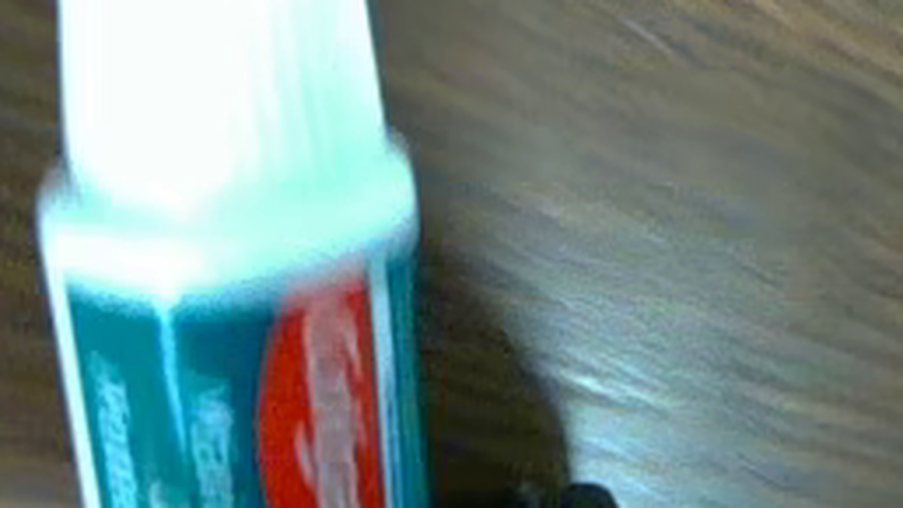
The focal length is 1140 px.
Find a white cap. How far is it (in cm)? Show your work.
Location: (222, 85)
Edge pixels: (61, 22), (365, 6)
Span in the image = √((365 - 61)² + (22 - 6)²) = 304 px
Real span ≈ 2.0 cm
Distance from the camera = focal length · real span / span in the image = 1140 · 2.0 / 304 = 7.5 cm
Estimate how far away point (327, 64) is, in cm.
7.6
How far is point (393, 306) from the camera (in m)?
0.08
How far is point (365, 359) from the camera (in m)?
0.08
